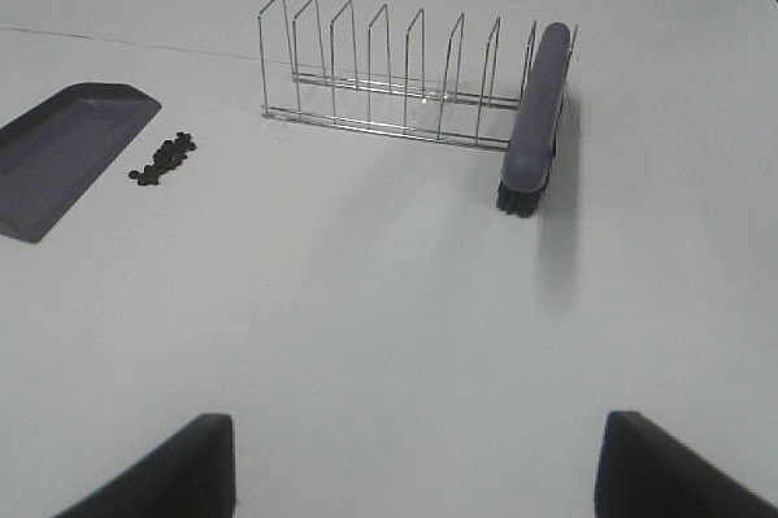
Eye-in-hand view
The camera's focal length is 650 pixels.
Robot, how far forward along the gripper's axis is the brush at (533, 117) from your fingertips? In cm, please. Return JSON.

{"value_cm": 42.2}

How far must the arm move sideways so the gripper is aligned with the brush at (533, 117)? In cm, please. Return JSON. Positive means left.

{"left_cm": -10.1}

